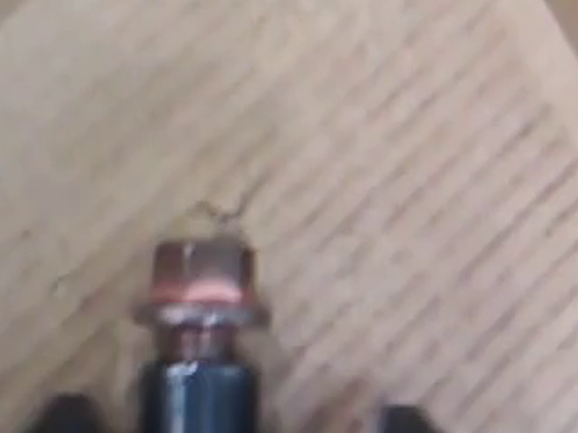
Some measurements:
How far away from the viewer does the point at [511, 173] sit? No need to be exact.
Around 14 centimetres.
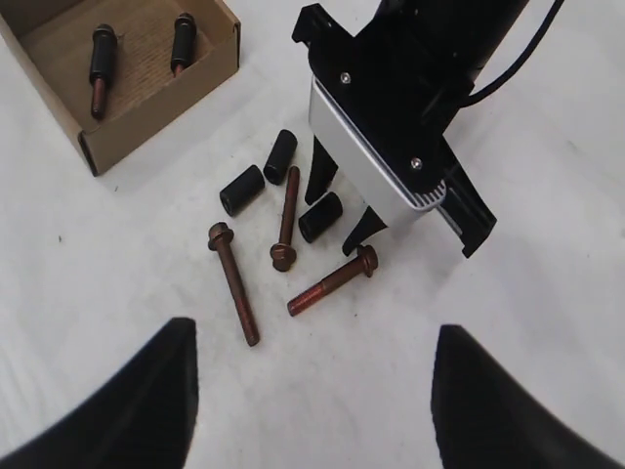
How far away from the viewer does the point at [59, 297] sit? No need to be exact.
Around 28 centimetres.
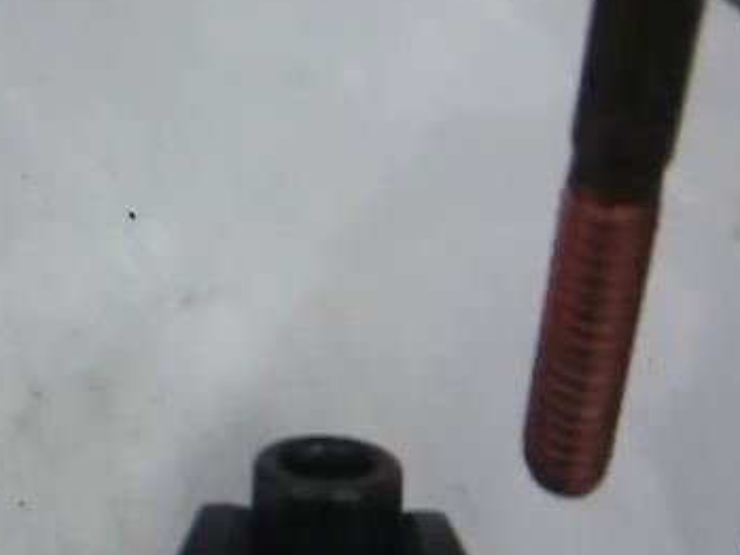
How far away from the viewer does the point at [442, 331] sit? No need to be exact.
Around 44 centimetres.
